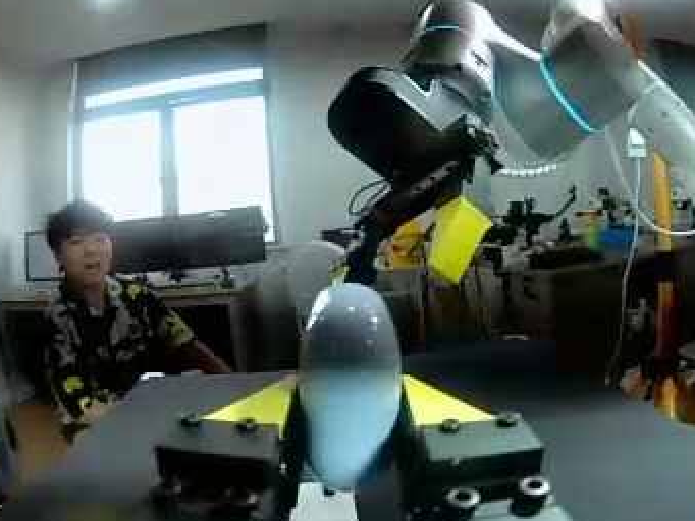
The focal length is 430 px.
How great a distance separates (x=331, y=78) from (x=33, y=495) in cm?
281.3

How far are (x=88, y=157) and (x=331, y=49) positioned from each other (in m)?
1.939

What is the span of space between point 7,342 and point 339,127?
282.0 cm

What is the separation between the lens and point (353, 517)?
29.6cm

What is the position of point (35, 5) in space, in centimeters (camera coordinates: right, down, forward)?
(-189.0, -147.3, 171.4)

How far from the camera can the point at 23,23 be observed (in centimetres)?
183.8

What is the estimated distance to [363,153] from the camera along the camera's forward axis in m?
0.307

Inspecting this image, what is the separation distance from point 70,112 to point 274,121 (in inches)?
62.79

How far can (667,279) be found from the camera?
2.708ft

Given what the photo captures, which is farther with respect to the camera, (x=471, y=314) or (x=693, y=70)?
(x=693, y=70)

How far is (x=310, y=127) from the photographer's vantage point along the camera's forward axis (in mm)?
2708

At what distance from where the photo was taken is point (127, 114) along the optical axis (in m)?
2.688

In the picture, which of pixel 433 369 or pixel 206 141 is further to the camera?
pixel 206 141

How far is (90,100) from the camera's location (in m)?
2.636

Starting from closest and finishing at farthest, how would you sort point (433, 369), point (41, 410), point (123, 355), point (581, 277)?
point (433, 369), point (123, 355), point (581, 277), point (41, 410)

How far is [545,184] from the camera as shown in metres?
2.716

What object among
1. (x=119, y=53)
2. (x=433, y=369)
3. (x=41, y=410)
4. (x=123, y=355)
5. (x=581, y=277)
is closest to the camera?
(x=433, y=369)

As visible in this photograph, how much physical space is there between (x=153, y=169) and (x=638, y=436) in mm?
3007

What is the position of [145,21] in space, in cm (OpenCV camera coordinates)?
(-134.1, -154.3, 227.3)

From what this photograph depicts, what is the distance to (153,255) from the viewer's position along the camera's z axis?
2.352 metres

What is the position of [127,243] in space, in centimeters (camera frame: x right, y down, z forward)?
(-131.8, -8.1, 233.6)

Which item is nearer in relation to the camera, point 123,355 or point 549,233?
point 123,355

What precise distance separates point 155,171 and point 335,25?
162.3 centimetres
